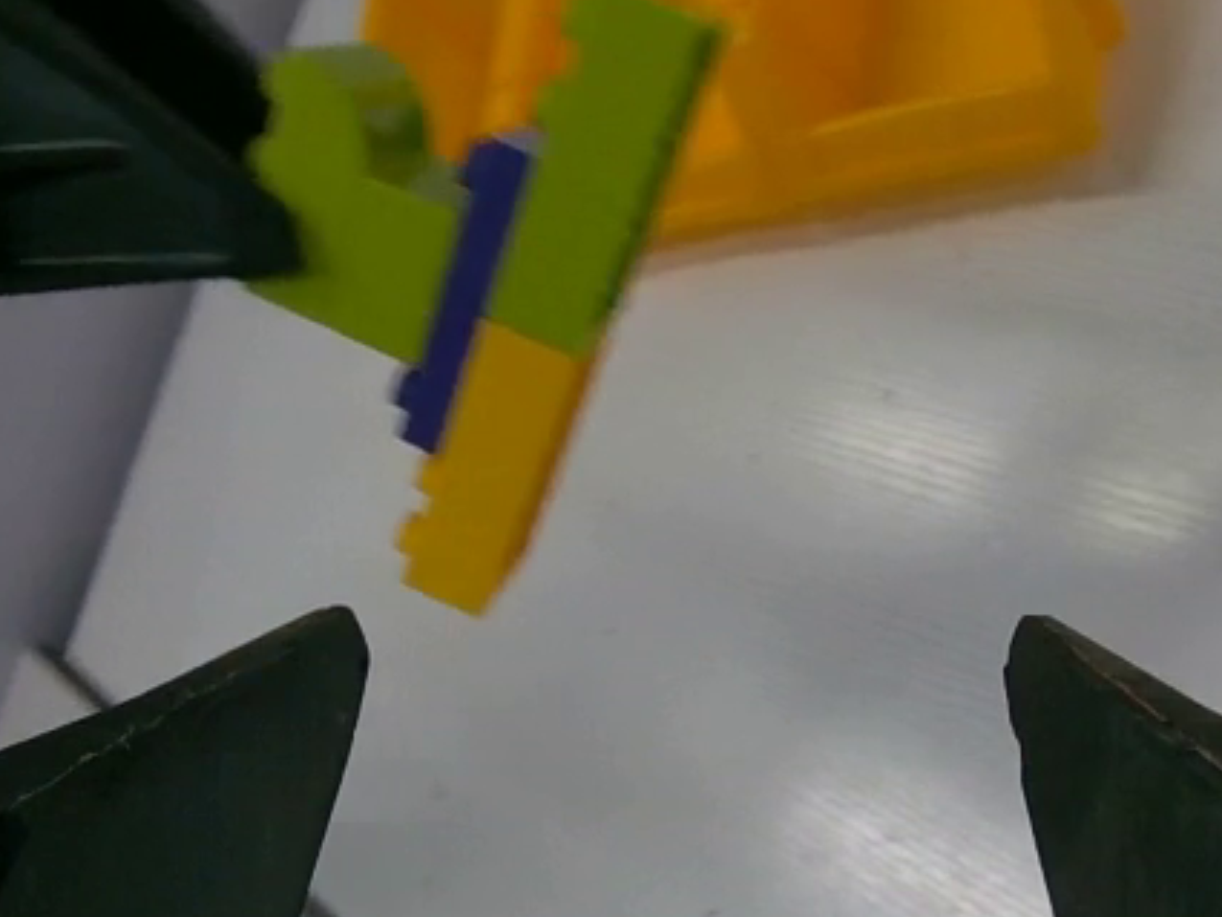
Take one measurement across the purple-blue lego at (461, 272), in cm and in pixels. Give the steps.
Actual size ≈ 6.1 cm
Edge pixels: (407, 440), (505, 139)
Size in pixels = √((505 - 407)² + (440 - 139)²) = 317 px
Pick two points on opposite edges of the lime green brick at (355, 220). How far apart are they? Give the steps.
Actual size ≈ 5.3 cm
Edge pixels: (355, 47), (355, 337)
Size in pixels = 337 - 47 = 290 px
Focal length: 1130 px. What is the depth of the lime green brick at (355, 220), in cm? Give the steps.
Depth = focal length × actual size / size in pixels = 1130 × 5.3 / 290 = 20.7 cm
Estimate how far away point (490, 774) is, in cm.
51.2
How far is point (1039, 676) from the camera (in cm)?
13.5
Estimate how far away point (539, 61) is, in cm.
50.0
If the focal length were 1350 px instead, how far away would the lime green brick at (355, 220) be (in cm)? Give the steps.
Depth = focal length × actual size / size in pixels = 1350 × 5.3 / 290 = 24.7 cm
